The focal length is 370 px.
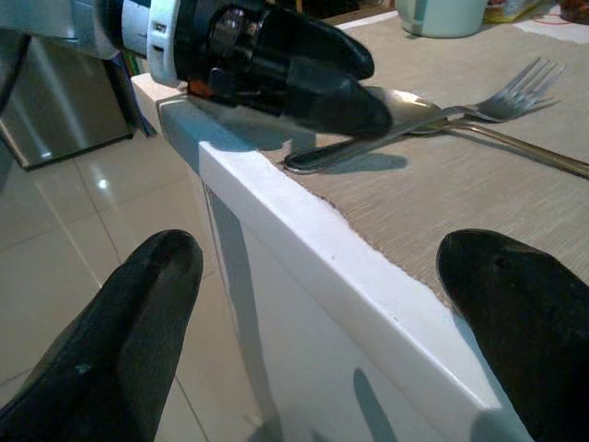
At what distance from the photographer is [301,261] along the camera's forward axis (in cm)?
16.7

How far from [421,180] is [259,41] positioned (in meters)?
0.100

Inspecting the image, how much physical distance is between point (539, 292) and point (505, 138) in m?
0.167

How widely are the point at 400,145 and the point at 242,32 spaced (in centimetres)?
10.5

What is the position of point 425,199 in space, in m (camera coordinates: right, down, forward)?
(0.062, -0.008, 0.172)

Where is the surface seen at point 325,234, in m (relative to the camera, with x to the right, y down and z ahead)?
(0.014, 0.007, 0.159)

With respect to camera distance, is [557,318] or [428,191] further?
[428,191]

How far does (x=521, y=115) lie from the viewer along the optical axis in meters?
0.229

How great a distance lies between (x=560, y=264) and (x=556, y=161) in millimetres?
145

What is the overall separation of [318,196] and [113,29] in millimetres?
124

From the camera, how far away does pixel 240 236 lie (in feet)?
0.982

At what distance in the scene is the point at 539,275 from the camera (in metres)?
0.070

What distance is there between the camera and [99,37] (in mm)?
171

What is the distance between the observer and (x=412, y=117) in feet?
0.736

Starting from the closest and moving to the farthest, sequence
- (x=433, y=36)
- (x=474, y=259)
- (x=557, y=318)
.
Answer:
(x=557, y=318) → (x=474, y=259) → (x=433, y=36)

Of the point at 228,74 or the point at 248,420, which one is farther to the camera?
the point at 248,420

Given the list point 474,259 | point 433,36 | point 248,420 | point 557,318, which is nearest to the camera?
point 557,318

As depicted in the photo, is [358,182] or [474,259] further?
[358,182]

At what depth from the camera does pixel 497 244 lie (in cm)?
8.3

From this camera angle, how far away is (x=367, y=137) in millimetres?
176

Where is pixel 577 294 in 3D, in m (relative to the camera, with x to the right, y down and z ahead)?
(0.050, 0.014, 0.065)

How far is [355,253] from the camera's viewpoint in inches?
5.89

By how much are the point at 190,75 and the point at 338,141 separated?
0.289 feet
